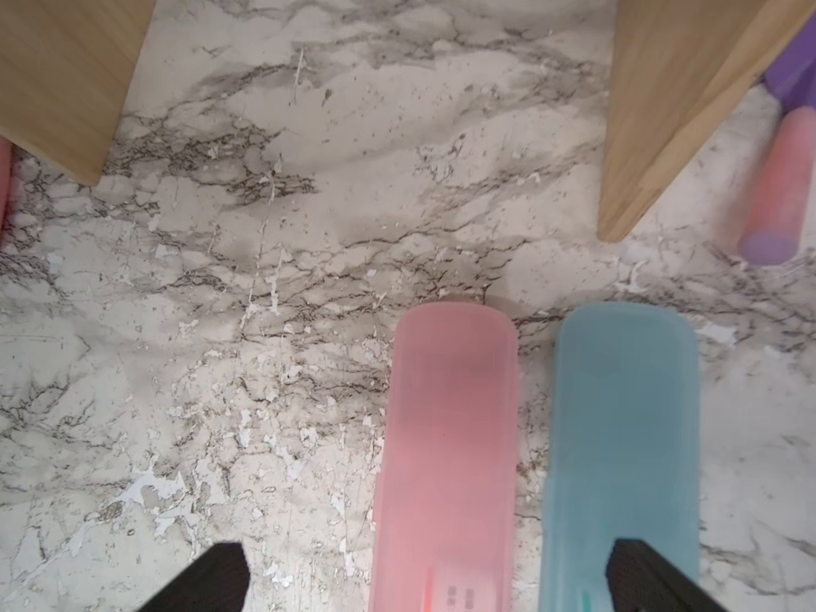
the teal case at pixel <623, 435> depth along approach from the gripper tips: 11.2 centimeters
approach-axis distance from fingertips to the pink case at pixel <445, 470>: 11.1 centimeters
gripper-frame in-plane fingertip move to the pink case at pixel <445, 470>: Right 1.5 centimeters, then down 7.4 centimeters
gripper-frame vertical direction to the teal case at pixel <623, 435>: Down
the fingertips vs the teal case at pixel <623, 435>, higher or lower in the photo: Lower
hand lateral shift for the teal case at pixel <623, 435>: Right 11.4 centimeters
